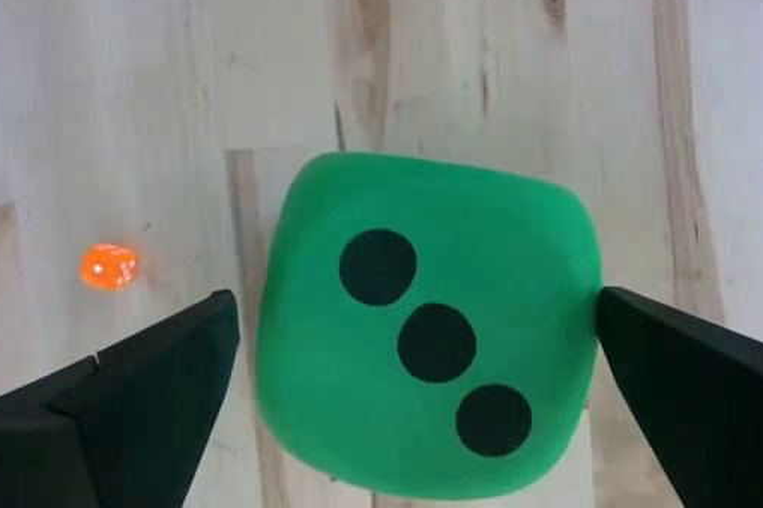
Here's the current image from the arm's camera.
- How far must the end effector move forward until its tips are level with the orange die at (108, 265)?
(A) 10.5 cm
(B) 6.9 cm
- B
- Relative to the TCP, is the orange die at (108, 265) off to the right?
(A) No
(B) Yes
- A
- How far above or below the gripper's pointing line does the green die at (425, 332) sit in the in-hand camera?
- down: 0.3 cm
